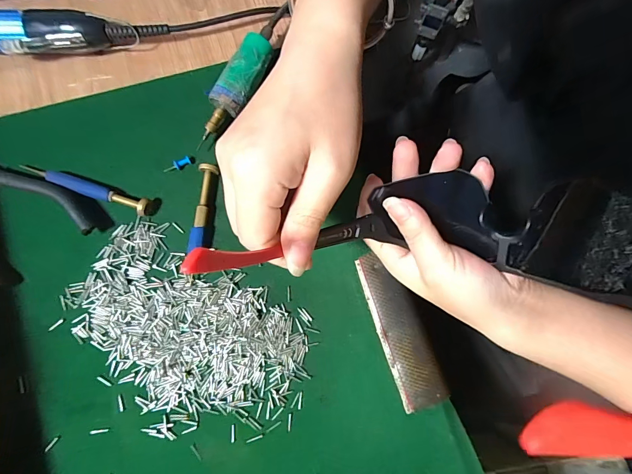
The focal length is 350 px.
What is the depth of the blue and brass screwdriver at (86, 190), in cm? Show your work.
Edges: (19, 166), (155, 211)
Actual size across the line of sight ≈ 11.3 cm
Size in pixels = √((155 - 19)² + (211 - 166)²) = 143 px
Distance = focal length × actual size / size in pixels = 350 × 11.3 / 143 = 27.7 cm
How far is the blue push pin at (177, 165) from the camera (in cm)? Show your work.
Edges: (163, 171), (194, 158)
Actual size across the line of sight ≈ 2.7 cm
Size in pixels = √((194 - 163)² + (171 - 158)²) = 34 px
Distance = focal length × actual size / size in pixels = 350 × 2.7 / 34 = 27.8 cm
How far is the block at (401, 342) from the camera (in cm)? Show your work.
Edges: (369, 252), (427, 408)
Actual size across the line of sight ≈ 12.8 cm
Size in pixels = √((427 - 369)² + (408 - 252)²) = 166 px
Distance = focal length × actual size / size in pixels = 350 × 12.8 / 166 = 27.0 cm
